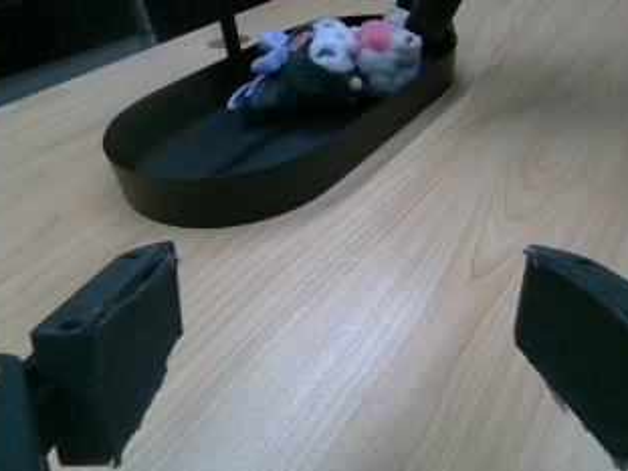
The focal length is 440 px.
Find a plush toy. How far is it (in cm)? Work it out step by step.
Pixel: (388, 55)
Edge pixels: (355, 60), (420, 46)
Span in pixels = √((420 − 355)² + (60 − 46)²) = 66 px
Real span ≈ 4.3 cm
Distance from the camera = focal length × real span / span in pixels = 440 × 4.3 / 66 = 28.7 cm
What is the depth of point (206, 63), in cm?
45.3
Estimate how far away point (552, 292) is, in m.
0.080
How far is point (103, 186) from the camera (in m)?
0.279
